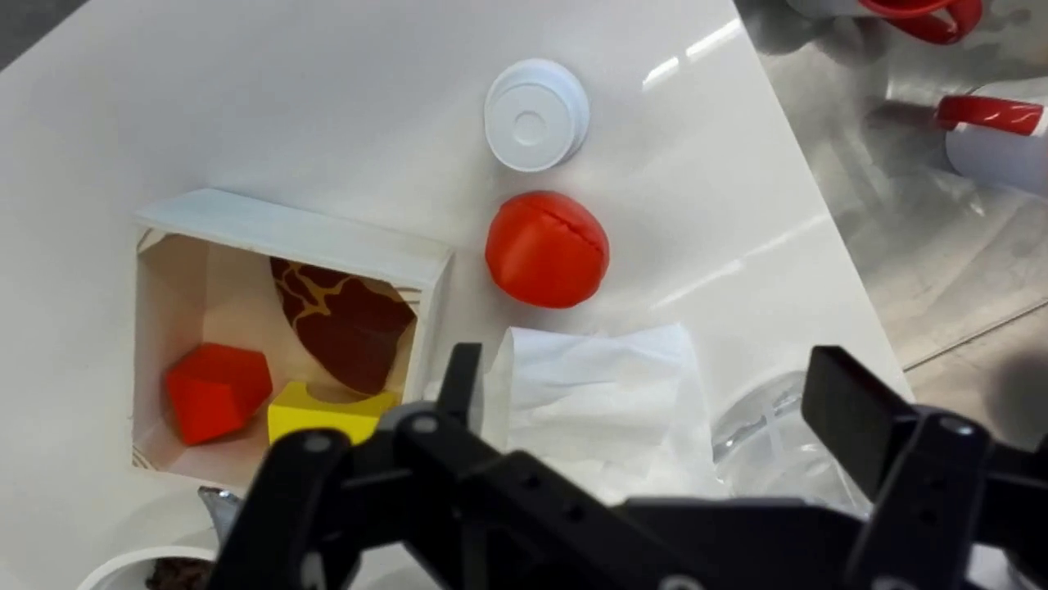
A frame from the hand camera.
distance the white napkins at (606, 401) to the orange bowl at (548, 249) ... 76 mm
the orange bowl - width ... 57 mm
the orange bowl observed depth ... 266 mm
